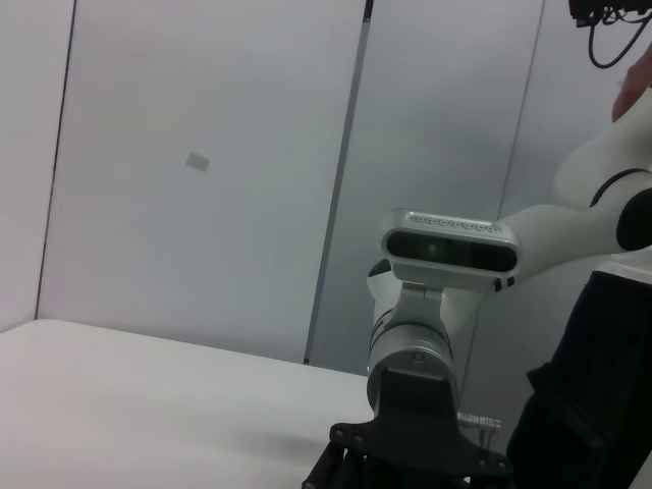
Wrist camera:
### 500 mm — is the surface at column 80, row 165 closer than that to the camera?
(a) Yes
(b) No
b

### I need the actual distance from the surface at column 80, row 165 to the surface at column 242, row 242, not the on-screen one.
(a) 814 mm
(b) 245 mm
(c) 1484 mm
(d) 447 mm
b

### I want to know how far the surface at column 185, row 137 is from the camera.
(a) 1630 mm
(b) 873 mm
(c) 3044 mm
b

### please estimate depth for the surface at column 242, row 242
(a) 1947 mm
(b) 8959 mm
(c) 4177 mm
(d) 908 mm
d

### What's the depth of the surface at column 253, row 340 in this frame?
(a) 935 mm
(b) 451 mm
a

